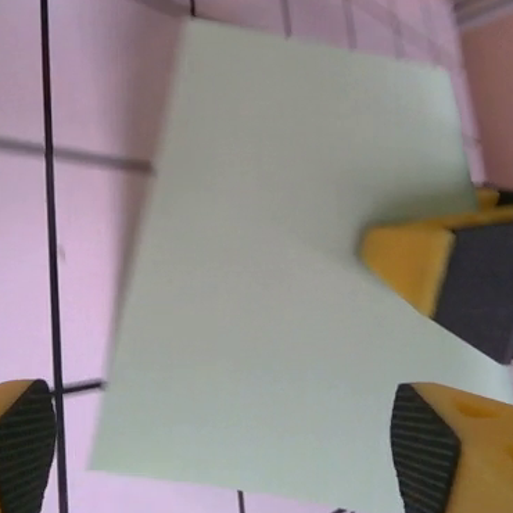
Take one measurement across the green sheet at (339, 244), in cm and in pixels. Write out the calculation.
Real span ≈ 19.6 cm
Edge pixels: (289, 497), (377, 56)
Span in pixels = √((377 - 289)² + (497 - 56)²) = 450 px
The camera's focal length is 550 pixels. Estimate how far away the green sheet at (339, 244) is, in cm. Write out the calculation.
Distance = focal length × real span / span in pixels = 550 × 19.6 / 450 = 24.0 cm
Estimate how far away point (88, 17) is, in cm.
26.9
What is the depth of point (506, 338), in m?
0.200
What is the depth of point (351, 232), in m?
0.234
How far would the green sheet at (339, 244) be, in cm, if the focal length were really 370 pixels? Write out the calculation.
Distance = focal length × real span / span in pixels = 370 × 19.6 / 450 = 16.1 cm
